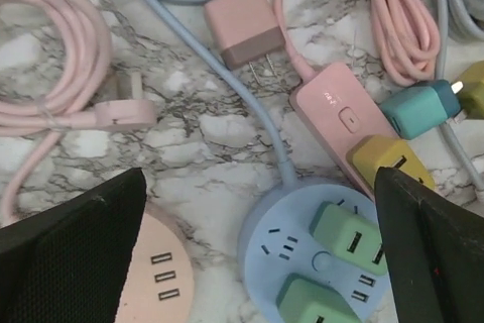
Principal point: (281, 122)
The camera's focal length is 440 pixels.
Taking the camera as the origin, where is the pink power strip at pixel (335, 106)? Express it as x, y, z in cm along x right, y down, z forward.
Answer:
3.6, -1.1, 29.7
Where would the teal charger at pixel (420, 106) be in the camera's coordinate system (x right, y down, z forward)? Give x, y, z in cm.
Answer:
9.5, -1.1, 29.7
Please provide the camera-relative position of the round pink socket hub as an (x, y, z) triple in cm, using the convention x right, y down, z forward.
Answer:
-7.8, 10.9, 27.2
